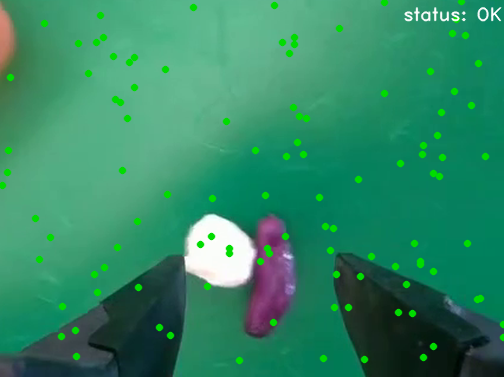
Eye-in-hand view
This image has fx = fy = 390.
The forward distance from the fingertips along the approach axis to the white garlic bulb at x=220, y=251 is 5cm.
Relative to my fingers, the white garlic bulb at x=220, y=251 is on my left.
